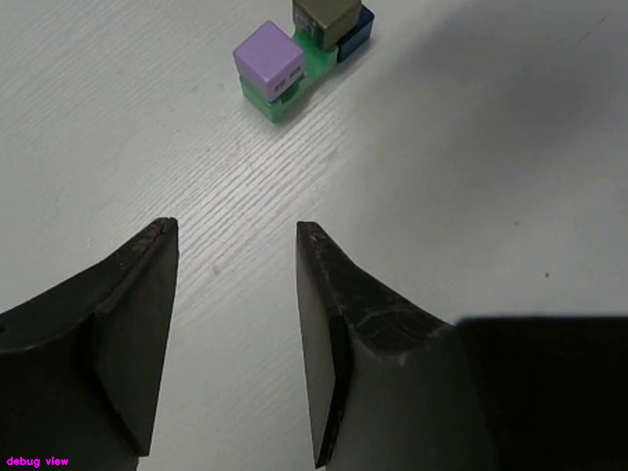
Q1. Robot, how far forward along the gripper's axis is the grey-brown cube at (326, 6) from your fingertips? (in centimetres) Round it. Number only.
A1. 19

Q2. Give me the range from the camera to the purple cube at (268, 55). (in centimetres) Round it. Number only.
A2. 31

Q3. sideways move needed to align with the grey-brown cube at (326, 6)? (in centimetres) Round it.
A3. right: 5

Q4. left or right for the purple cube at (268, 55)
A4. right

